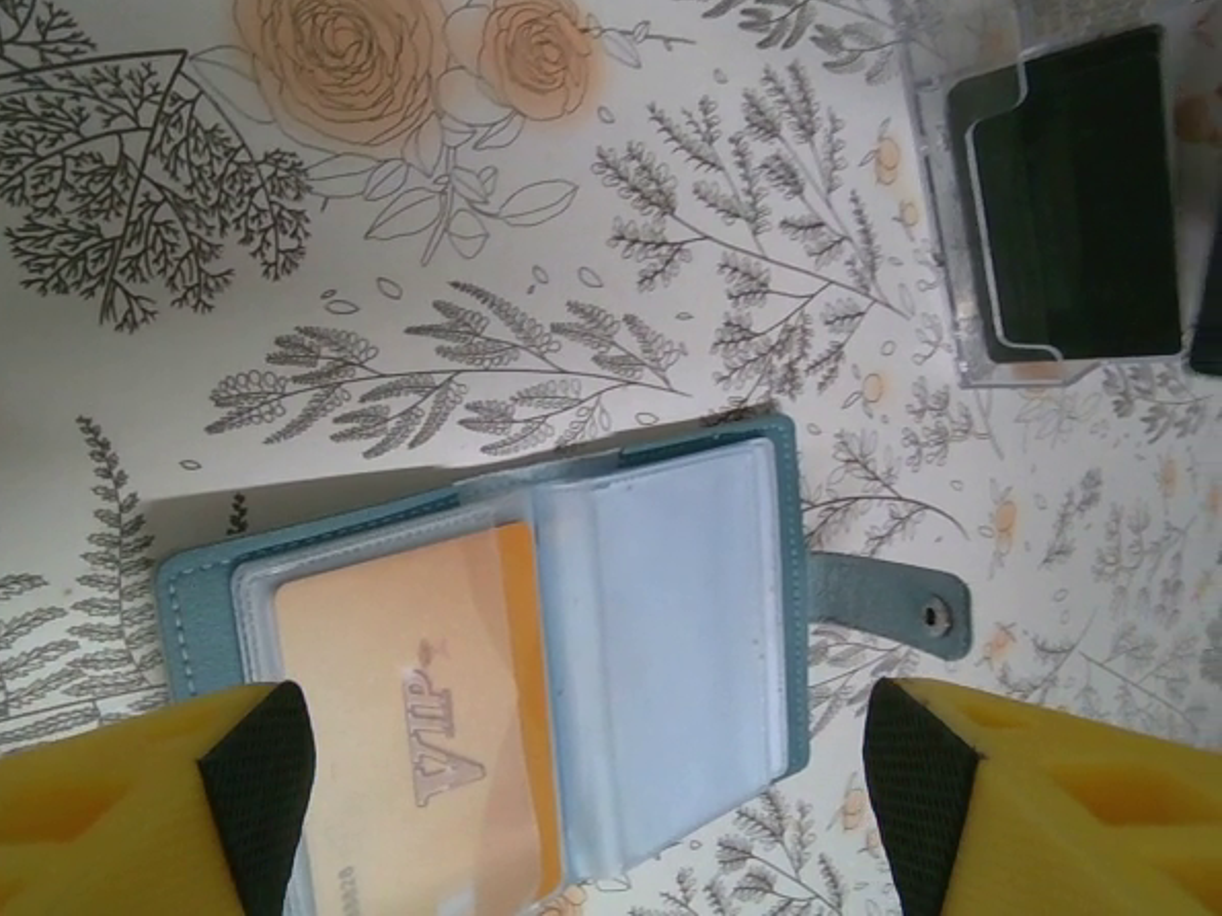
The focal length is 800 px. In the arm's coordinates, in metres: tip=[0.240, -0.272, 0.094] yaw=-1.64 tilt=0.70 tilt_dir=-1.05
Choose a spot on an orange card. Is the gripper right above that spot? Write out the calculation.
Orange card: at (415, 658)
Where the gripper would land: (380, 590)
Error right in the picture ~ 0.007 m
Error up in the picture ~ -0.015 m
Picture right, in the arm's axes = (cos(yaw), sin(yaw)) = (cos(-1.64), sin(-1.64)) = (-0.069, -0.998)
Picture up, in the arm's axes = (-sin(yaw), cos(yaw)) = (0.998, -0.069)
Move = error right * picture right + error up * picture up = 0.007 * (-0.069, -0.998) + (-0.015) * (0.998, -0.069) = (-0.015, -0.006) m
Target = tip + move = (0.240, -0.272) + (-0.015, -0.006) = (0.225, -0.278) m
Length of the move = sqrt((-0.015)**2 + (-0.006)**2) = 0.016 m
Lined up (within 0.02 m)? 0.016 < 0.02, so yes
